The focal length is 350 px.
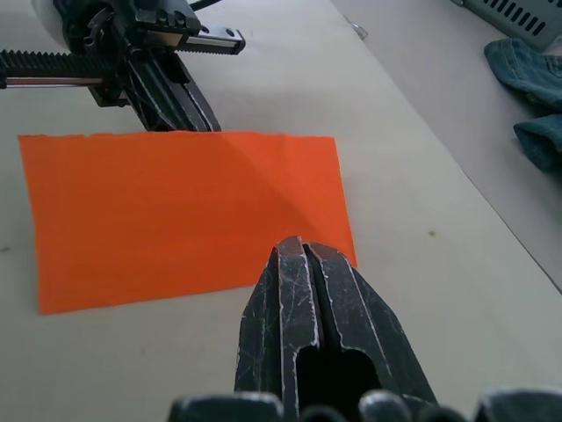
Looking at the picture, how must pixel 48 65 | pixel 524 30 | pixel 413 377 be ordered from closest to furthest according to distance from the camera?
1. pixel 413 377
2. pixel 48 65
3. pixel 524 30

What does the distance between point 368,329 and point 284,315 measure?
0.01m

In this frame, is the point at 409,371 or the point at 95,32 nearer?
the point at 409,371

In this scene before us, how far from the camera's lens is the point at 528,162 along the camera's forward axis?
12.38 inches

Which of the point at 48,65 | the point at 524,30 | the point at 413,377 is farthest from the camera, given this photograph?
the point at 524,30

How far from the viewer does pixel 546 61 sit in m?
0.42

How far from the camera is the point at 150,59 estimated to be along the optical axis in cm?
16.1

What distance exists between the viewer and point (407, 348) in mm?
61

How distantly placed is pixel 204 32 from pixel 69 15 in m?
0.06

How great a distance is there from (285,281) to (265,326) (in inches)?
0.41

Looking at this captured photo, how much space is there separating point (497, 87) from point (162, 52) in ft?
1.26

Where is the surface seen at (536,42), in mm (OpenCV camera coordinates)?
(324, -210, 430)

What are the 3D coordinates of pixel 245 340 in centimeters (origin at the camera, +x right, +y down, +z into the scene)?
(-0.7, 2.4, 6.2)

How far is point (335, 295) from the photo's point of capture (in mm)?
67

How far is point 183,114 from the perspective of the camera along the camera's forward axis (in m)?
0.16

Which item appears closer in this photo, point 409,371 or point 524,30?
point 409,371

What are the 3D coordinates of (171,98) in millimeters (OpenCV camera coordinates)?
(-51, -51, 160)

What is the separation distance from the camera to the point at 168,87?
0.530 ft

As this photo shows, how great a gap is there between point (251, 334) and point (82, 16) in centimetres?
17.5

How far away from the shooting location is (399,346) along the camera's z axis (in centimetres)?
6.1

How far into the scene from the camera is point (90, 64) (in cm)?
15.6

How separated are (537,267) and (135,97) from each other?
0.940ft

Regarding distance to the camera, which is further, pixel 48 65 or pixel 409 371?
pixel 48 65
